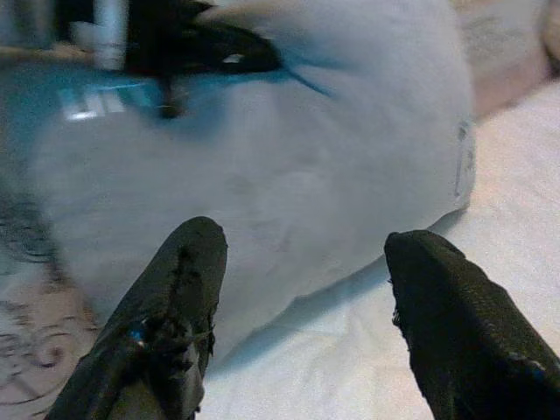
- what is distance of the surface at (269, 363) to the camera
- 28.0 centimetres
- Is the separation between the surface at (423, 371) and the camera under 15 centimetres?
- yes
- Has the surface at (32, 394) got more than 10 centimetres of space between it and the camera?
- yes
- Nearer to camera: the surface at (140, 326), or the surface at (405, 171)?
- the surface at (140, 326)
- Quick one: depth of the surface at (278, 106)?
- 24.3 centimetres
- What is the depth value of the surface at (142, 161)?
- 21.7 centimetres
